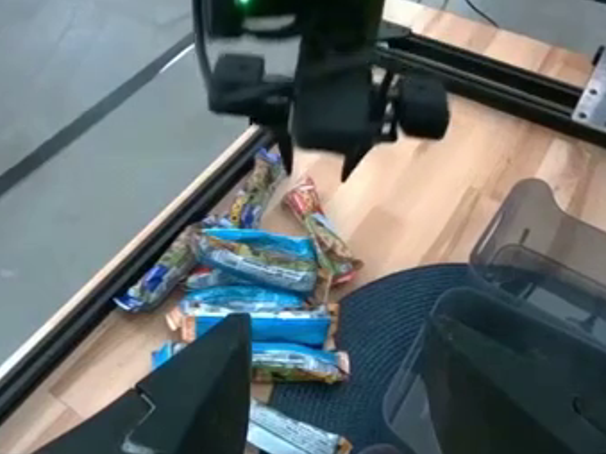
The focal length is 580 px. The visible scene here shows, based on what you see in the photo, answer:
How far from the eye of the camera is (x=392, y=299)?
1.762 ft

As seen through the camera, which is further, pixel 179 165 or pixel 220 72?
pixel 179 165

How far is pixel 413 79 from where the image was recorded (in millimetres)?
468

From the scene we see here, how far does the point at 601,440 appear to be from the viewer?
6.2cm

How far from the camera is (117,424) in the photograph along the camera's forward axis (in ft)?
0.210

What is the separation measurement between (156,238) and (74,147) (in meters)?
1.505

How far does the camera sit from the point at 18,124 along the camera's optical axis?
197.4 cm

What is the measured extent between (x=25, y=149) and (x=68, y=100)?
0.892 ft

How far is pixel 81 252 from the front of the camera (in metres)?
1.611

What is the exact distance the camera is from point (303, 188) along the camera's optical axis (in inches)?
23.76

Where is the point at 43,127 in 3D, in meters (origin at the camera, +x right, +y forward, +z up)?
(-0.895, 1.969, 0.341)

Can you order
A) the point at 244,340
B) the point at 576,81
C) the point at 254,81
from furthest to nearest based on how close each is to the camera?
the point at 576,81, the point at 254,81, the point at 244,340

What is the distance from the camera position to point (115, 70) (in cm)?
218.1

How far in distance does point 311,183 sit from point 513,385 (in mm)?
542

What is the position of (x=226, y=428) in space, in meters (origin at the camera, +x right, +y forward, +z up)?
(-0.011, 0.081, -0.028)

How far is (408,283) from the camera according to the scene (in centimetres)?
55.0

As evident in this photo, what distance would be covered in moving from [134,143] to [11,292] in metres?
0.641

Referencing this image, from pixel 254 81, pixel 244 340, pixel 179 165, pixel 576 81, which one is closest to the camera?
pixel 244 340

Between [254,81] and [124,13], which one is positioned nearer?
[254,81]

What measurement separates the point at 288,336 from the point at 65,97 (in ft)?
6.183

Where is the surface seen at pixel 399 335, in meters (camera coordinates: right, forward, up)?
(0.084, 0.513, -0.096)

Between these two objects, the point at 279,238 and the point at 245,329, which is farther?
the point at 279,238

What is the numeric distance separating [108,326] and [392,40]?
0.535 meters
